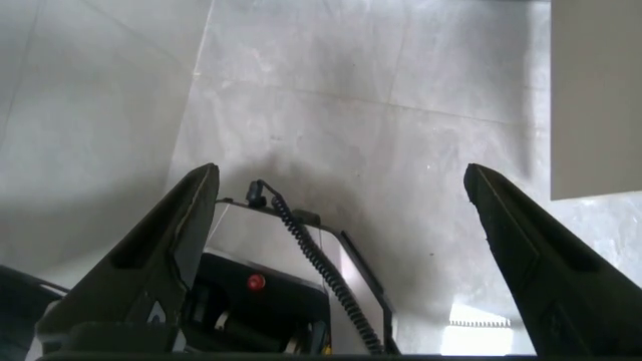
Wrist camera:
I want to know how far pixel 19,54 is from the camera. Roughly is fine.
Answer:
About 57 cm
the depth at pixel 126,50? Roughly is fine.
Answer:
About 74 cm
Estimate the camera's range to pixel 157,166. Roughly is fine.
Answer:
About 92 cm
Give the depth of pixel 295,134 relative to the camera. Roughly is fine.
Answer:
About 84 cm
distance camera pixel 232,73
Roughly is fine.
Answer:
About 91 cm
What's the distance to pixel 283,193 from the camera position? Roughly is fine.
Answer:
About 83 cm
